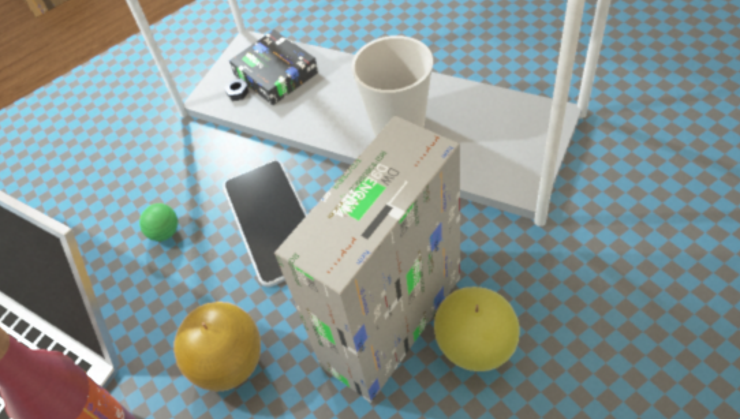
hey which is further back, point x=217, y=359 or point x=493, y=92
A. point x=217, y=359 B. point x=493, y=92
Answer:
B.
What's the range from the camera to the bottle at x=52, y=397?
A. 0.712 m B. 0.494 m C. 1.024 m D. 1.474 m
Answer:
B.
Would you say point x=470, y=81 is behind point x=60, y=362, depth-wise, from the camera's view?
A. Yes B. No
Answer:
A.
I'd like to know which is nearer the camera: point x=283, y=77 or point x=257, y=339.
A. point x=257, y=339 B. point x=283, y=77
Answer:
A.
Point x=343, y=340 — depth?
A. 0.535 m B. 0.266 m
Answer:
A.
distance the bottle at x=52, y=397 and point x=283, y=77
A. 0.262 m B. 0.467 m
Answer:
B.
